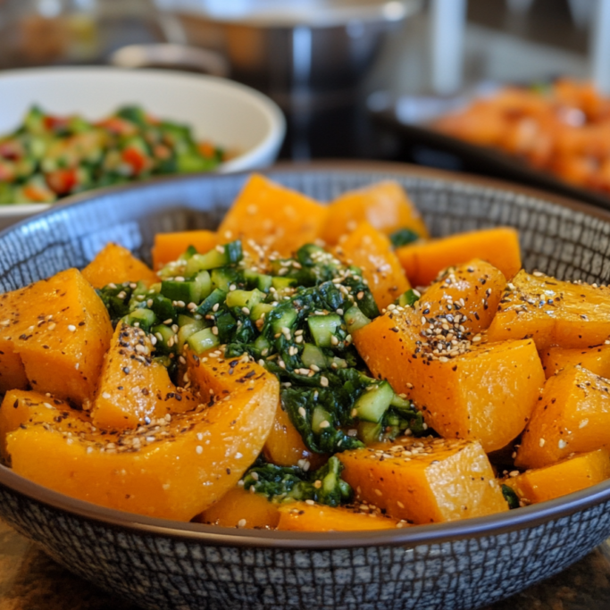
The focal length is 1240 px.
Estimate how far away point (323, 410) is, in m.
0.406
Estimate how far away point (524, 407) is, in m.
0.410
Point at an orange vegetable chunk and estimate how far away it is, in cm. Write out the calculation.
Location: (155, 455)
Opposite edges: (16, 472), (269, 431)
Apparent size = √((269 − 16)² + (472 − 431)²) = 256 px
True size ≈ 7.5 cm
Depth = focal length × true size ÷ apparent size = 1240 × 7.5 ÷ 256 = 36.3 cm
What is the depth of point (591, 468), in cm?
38.5
